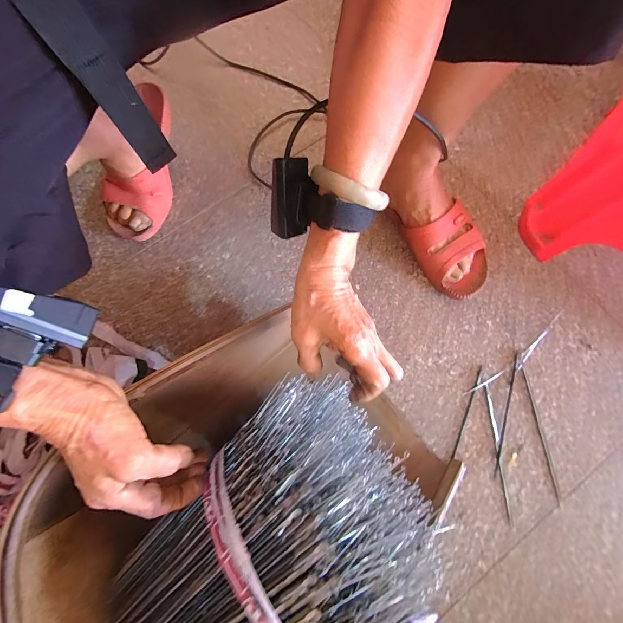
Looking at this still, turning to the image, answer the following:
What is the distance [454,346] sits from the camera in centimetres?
43.2

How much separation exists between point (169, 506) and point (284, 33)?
0.776m

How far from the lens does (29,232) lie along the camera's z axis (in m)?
0.269

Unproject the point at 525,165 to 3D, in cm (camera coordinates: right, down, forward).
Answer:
(35.1, -23.9, 50.6)

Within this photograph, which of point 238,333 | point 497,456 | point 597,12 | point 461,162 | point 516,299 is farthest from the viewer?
point 461,162

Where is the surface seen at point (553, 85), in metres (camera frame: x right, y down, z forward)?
(0.425, -0.397, 0.543)

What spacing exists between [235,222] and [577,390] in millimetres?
542

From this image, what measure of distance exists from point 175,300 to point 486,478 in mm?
481

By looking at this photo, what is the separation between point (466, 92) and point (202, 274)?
388mm

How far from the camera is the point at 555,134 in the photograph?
51.9 cm

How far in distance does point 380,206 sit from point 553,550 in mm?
456

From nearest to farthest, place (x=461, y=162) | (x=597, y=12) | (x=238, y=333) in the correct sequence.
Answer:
(x=597, y=12) → (x=238, y=333) → (x=461, y=162)

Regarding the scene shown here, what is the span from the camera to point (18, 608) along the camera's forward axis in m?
0.230

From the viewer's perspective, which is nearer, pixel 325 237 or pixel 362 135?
pixel 362 135

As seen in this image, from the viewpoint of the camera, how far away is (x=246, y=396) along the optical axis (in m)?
0.397

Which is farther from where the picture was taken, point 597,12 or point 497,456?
point 497,456

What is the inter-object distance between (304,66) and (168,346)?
0.552 metres

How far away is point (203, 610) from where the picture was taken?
0.228 metres

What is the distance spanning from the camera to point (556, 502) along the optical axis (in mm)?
384

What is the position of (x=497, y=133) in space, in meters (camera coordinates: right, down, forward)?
(0.315, -0.302, 0.525)

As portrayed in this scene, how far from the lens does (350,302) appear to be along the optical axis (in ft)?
0.911

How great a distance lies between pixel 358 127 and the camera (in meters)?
0.223

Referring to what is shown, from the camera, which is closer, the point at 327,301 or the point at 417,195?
the point at 327,301
